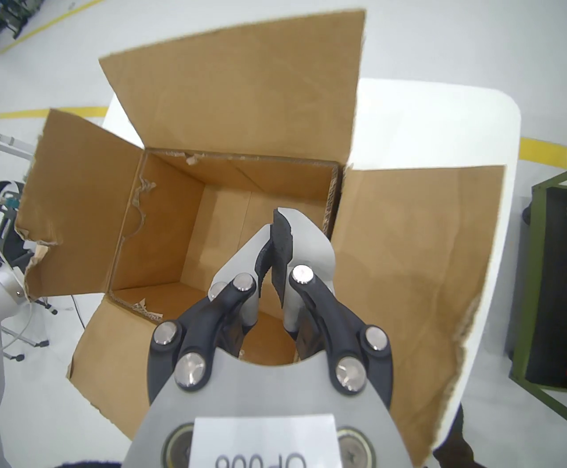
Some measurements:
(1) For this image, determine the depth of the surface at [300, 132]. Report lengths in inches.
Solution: 8.4 inches.
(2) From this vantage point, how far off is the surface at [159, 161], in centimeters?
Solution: 35.3 centimeters.
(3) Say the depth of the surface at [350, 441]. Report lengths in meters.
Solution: 0.045 meters.
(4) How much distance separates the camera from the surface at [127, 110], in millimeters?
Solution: 274 millimeters.
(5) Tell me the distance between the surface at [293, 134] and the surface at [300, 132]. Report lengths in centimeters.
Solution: 0.9 centimeters.
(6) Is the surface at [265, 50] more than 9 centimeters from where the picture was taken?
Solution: Yep.
